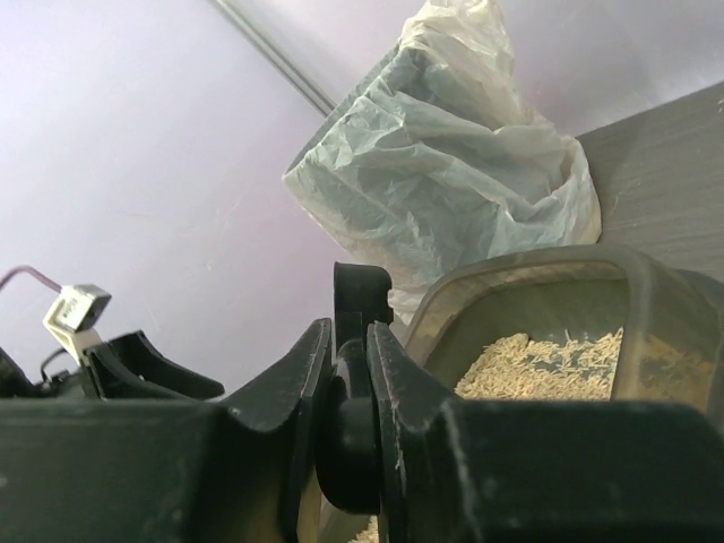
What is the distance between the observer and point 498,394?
403mm

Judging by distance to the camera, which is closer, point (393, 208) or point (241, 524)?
point (241, 524)

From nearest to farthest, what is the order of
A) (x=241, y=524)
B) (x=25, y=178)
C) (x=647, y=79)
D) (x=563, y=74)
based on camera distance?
(x=241, y=524), (x=647, y=79), (x=563, y=74), (x=25, y=178)

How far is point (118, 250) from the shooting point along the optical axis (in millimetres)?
816

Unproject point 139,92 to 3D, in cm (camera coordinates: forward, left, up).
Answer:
(84.5, 41.5, 35.4)

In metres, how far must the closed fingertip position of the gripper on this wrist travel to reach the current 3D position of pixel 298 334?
0.807

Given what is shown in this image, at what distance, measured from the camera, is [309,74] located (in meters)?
0.951

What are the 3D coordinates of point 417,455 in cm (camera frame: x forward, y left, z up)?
(4.7, -0.7, -1.9)

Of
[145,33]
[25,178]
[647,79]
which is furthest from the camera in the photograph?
[145,33]

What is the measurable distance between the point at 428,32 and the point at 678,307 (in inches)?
13.35

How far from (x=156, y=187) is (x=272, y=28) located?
399 mm

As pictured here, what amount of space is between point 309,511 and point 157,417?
0.184 feet

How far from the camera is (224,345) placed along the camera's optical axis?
88.0 cm

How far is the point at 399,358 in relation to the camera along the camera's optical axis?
0.349 ft

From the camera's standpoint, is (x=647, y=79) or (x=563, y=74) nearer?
(x=647, y=79)

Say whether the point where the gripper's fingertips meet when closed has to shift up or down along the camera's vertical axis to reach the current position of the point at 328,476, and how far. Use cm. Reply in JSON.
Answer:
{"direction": "down", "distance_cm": 2.3}

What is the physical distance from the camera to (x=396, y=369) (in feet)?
0.324

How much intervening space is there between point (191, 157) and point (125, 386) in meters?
0.597

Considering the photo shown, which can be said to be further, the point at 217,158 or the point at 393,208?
the point at 217,158

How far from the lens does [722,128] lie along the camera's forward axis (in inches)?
16.98

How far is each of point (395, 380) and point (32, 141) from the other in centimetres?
93.0

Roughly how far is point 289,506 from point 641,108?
68.2cm

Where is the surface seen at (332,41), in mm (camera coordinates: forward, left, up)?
(831, 45, 443)

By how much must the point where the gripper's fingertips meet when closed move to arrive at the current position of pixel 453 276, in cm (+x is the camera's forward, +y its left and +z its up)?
(24.5, -8.8, 1.8)

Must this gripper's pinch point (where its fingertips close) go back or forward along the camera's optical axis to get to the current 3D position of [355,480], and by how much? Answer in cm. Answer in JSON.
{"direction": "back", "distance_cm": 6.1}

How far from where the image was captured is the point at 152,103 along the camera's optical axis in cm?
85.3

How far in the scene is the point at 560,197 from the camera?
1.515ft
